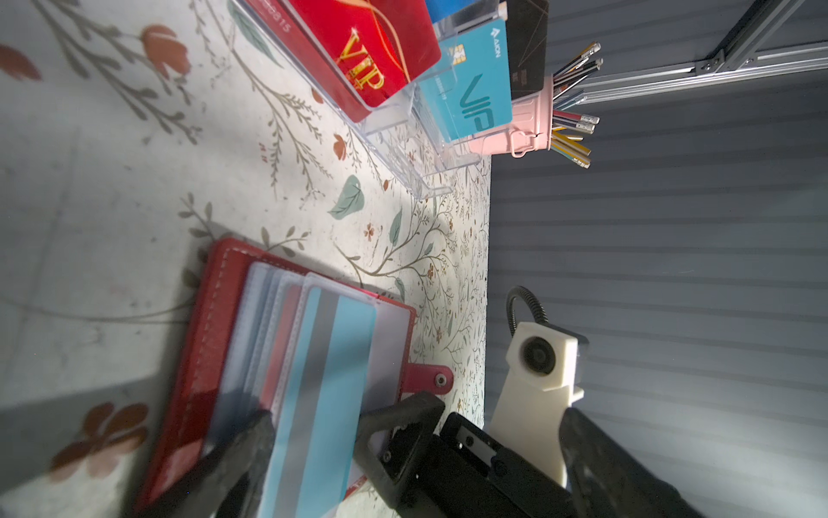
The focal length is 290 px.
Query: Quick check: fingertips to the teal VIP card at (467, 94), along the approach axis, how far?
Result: I'd say 6.3 in.
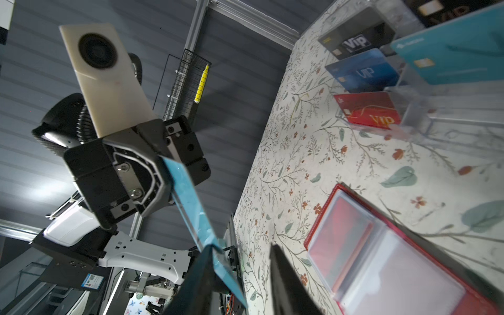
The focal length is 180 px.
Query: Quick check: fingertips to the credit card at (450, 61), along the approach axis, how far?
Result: I'd say 2.9 in.
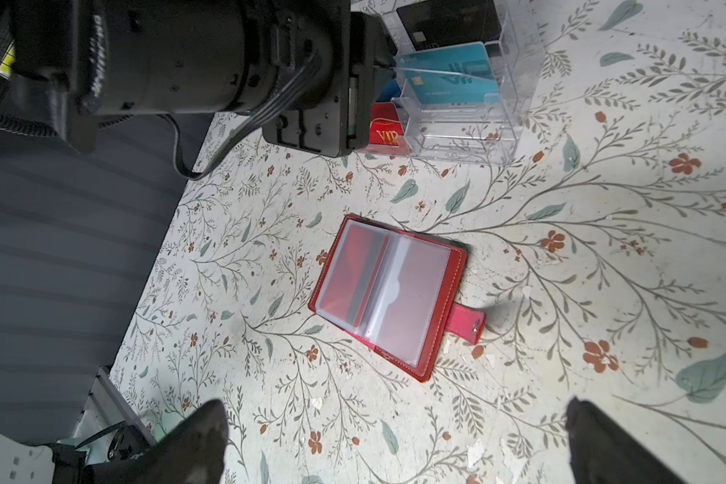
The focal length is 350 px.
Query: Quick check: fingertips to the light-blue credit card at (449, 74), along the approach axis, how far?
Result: I'd say 9.7 in.
